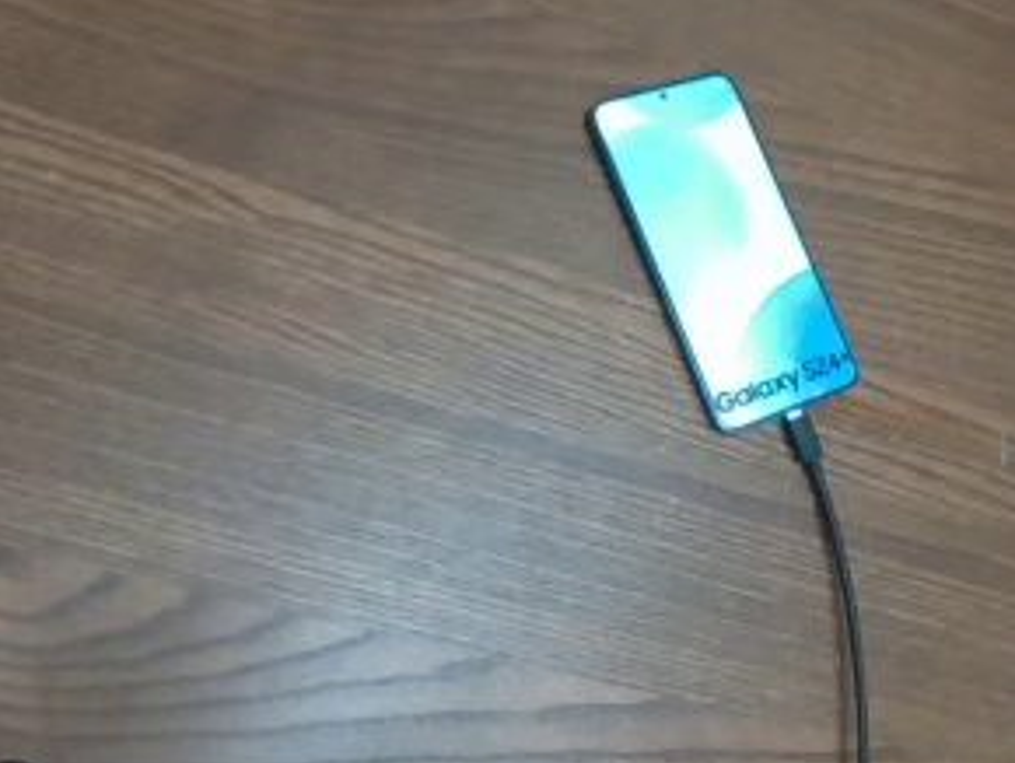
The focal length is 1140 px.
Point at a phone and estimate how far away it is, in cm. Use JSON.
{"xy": [673, 131], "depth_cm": 50.6}
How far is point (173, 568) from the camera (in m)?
0.41
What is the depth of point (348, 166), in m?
0.47
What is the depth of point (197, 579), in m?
0.41
